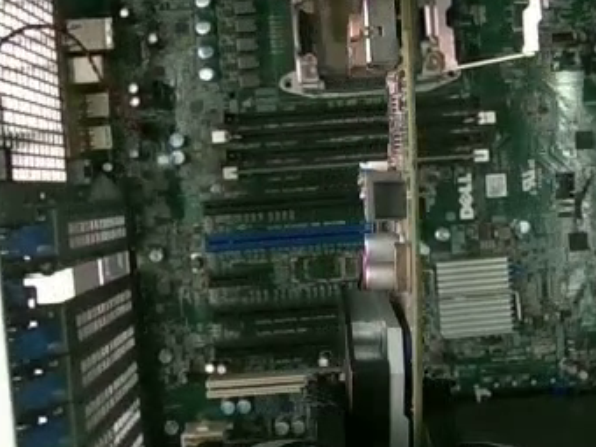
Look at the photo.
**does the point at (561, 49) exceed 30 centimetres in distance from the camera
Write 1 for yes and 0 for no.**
1

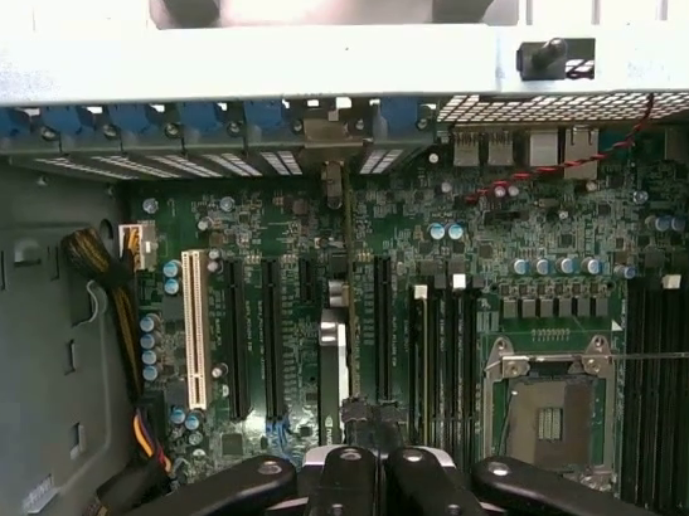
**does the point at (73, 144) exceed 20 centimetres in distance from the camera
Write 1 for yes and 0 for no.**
0

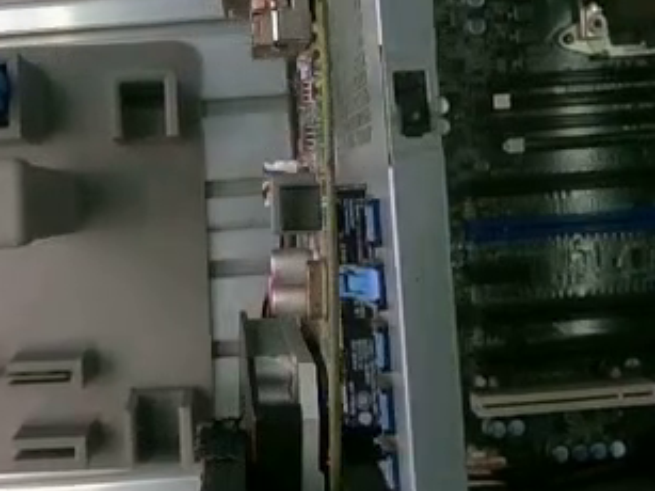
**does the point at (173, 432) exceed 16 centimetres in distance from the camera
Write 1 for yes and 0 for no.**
1

